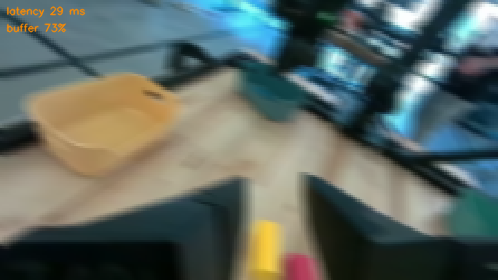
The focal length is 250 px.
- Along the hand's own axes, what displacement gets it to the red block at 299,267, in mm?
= right by 44, then down by 174, then forward by 123
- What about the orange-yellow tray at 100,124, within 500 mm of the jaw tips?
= Yes
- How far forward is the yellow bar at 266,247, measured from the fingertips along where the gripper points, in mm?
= 123
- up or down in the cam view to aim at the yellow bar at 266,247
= down
